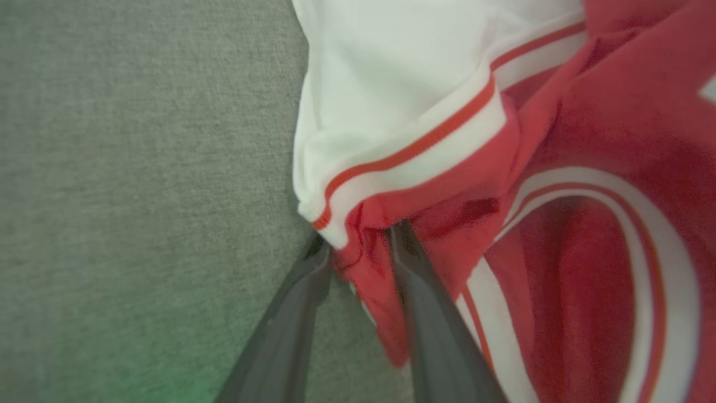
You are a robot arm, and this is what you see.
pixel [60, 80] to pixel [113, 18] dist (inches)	1.0
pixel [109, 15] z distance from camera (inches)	2.9
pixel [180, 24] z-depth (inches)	3.2
